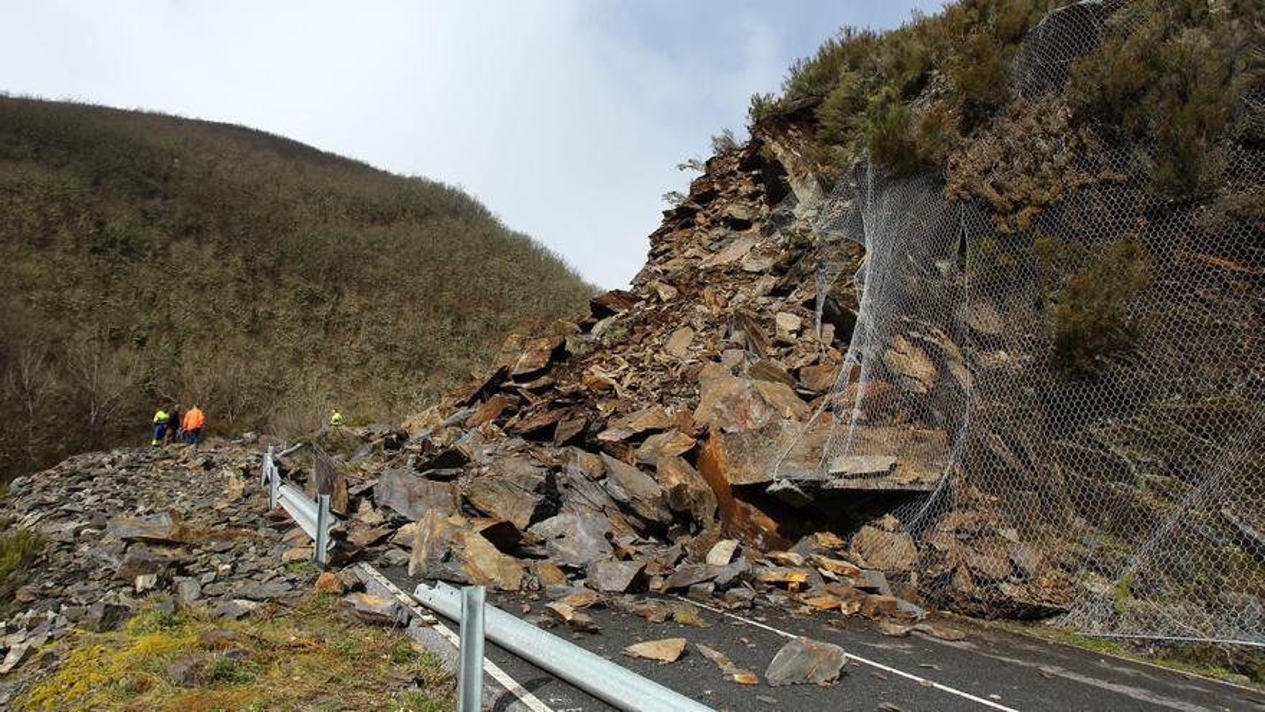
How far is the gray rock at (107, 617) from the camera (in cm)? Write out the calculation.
Edges: (85, 615), (130, 616)
Physical span ≈ 32.4 cm
Span in pixels = √((130 − 85)² + (616 − 615)²) = 45 px
Focal length ≈ 680 px
Distance from the camera = focal length × physical span / span in pixels = 680 × 32.4 / 45 = 489.6 cm
